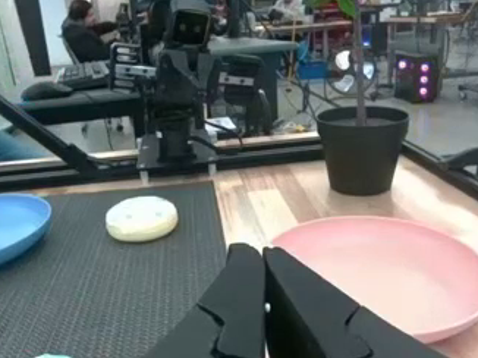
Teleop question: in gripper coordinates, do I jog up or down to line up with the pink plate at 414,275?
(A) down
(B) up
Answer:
(A)
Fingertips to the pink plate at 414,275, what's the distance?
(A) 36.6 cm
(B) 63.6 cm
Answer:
(A)
